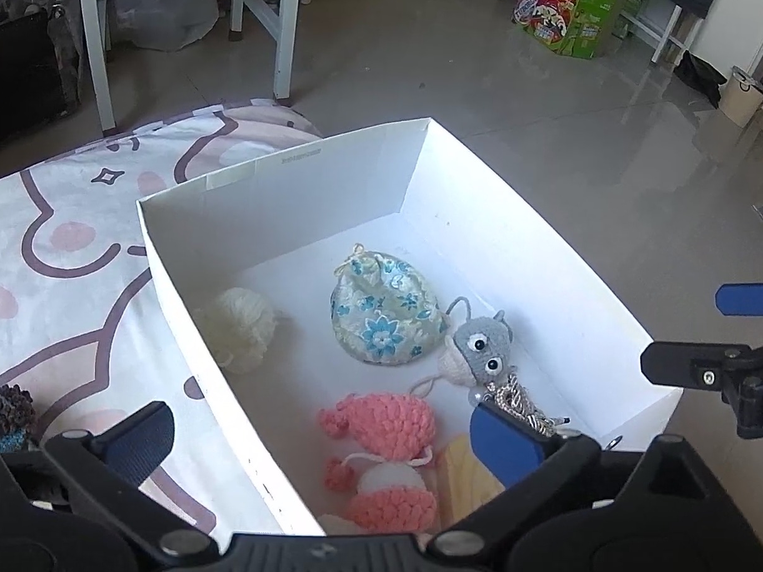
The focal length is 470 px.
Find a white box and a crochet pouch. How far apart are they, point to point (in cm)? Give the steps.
White box: at (272, 224), depth ≈ 37.9 cm
Crochet pouch: at (387, 317), depth ≈ 36.1 cm
Offset in the image plane ≈ 11.8 cm
Depth offset = 37.9 - 36.1 = 1.8 cm
Distance = sqrt(offset in the image plane^2 + depth offset^2) = sqrt(11.8^2 + 1.8^2) = 11.9 cm
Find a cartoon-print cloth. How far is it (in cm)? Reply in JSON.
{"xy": [22, 283], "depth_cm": 36.7}
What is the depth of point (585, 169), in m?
0.91
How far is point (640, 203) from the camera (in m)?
0.88
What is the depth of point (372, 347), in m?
0.36
